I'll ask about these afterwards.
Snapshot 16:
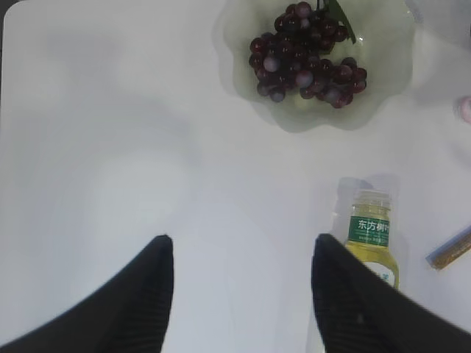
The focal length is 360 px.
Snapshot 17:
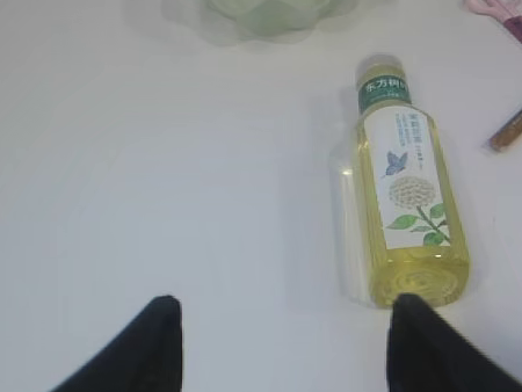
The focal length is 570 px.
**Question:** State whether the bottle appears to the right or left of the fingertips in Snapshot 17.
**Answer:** right

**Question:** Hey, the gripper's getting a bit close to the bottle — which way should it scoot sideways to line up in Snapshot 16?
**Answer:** right

